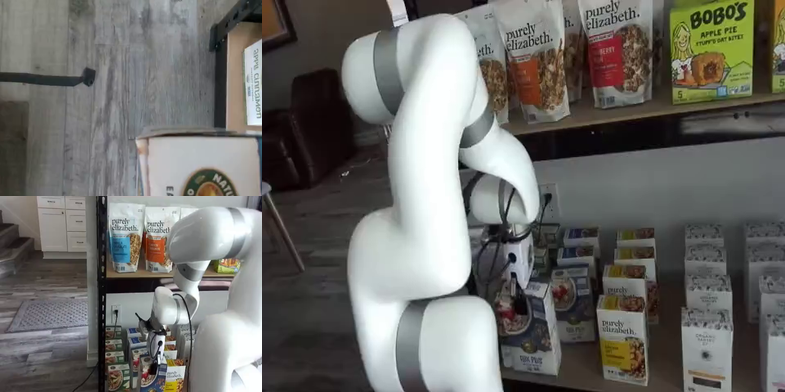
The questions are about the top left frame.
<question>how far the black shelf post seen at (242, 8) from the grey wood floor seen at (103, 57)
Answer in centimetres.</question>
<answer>26.3 cm</answer>
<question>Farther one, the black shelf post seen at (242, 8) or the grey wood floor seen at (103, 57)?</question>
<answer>The grey wood floor</answer>
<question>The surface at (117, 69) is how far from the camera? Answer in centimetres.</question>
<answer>57.0 cm</answer>
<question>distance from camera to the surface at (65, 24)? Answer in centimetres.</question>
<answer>58.1 cm</answer>
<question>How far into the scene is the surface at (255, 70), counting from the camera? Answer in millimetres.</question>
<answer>440 mm</answer>
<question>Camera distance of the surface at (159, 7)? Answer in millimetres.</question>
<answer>586 mm</answer>
